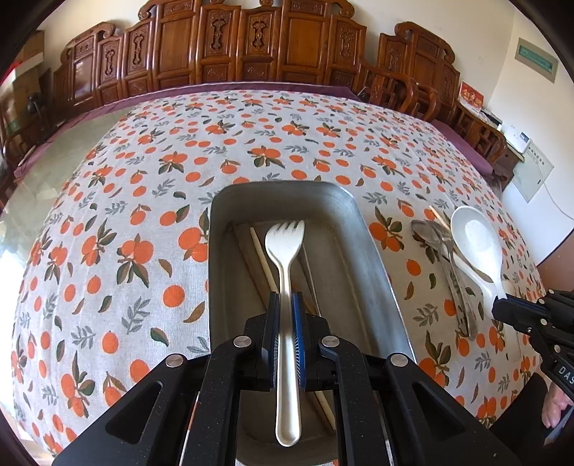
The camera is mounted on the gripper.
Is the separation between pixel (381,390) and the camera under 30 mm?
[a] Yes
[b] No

[b] No

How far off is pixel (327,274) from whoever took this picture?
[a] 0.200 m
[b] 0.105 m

[a] 0.200 m

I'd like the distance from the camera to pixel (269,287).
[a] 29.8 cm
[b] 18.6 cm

[b] 18.6 cm

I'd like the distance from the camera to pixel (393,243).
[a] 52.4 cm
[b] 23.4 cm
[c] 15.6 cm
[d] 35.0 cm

[b] 23.4 cm

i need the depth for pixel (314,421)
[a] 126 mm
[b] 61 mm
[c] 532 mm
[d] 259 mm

[a] 126 mm

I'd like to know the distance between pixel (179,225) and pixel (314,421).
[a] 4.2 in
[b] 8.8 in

[b] 8.8 in

